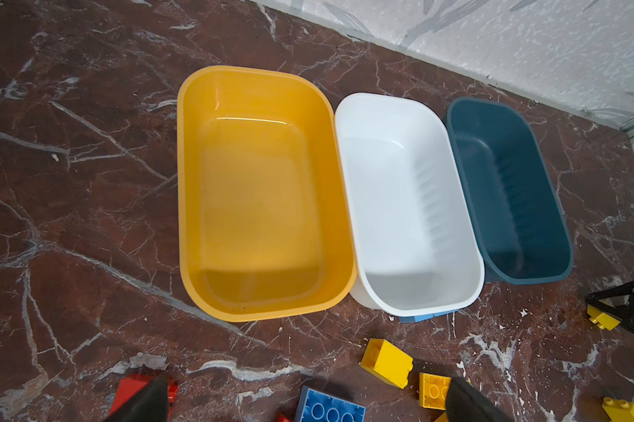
### Lateral offset, tool tip to the yellow tub at pixel <267, 257> (cm)?
left: 4.0

### Do I correct left or right to get aligned with the yellow brick at pixel <384, 362>?
right

### Along the approach direction, how far is the small yellow cube at pixel <434, 384> past the fingertips (cm)? Digits only.
14.9

### What is the forward (approach-axis) distance from the jaw tips to the yellow brick at pixel <384, 362> (cm)? Digits only.
14.6

### Is the white tub at pixel <421, 262> to the gripper's left or to its right?
right

### The white tub at pixel <421, 262>: how far in front of the fingers, along the direction the hand points (cm)? Digits only.
25.7

### How far does the small yellow cube at pixel <434, 384> sit to either side of the jaws (cm)?
right: 14.7

